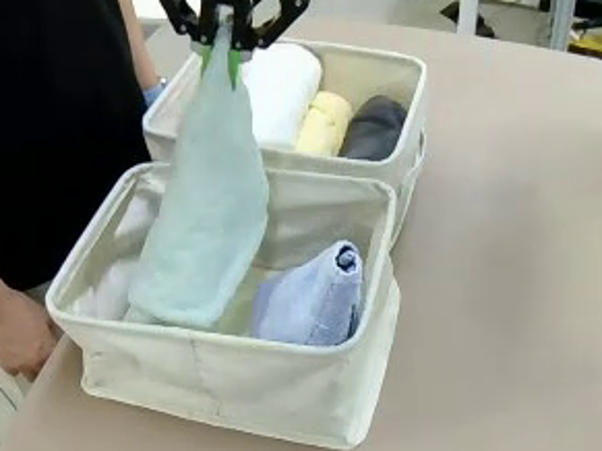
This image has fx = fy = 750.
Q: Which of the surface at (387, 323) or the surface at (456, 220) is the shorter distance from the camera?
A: The surface at (387, 323), I think.
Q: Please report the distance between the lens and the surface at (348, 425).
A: Approximately 63.9 cm.
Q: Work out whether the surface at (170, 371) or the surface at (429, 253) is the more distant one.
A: I think the surface at (429, 253).
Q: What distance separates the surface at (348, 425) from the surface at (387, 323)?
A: roughly 13.1 cm
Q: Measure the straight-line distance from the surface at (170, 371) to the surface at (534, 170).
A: I get 55.5 cm.
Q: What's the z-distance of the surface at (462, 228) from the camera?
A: 85.7 cm, roughly.
